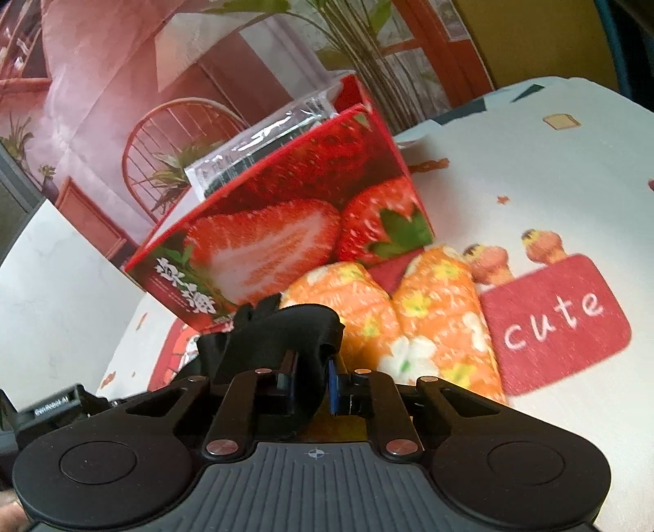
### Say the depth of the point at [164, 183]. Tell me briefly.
Approximately 0.708 meters.

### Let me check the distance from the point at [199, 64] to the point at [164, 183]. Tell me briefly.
Close to 0.334 meters.

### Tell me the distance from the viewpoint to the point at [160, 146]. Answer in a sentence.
I'd estimate 0.627 meters.

